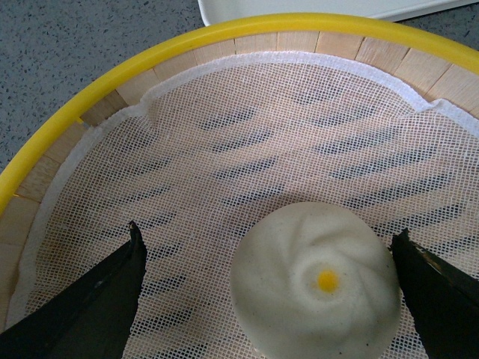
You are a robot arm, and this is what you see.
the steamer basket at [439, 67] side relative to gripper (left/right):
right
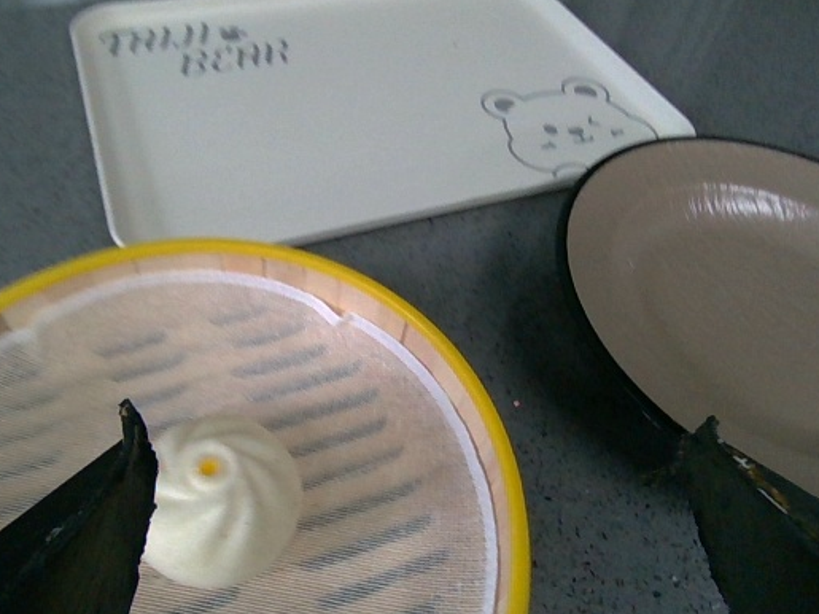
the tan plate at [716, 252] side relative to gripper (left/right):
right
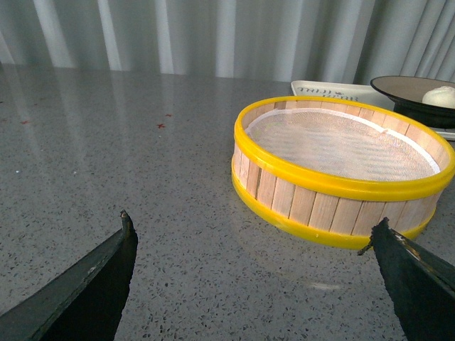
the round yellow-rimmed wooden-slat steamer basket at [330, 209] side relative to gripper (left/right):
right
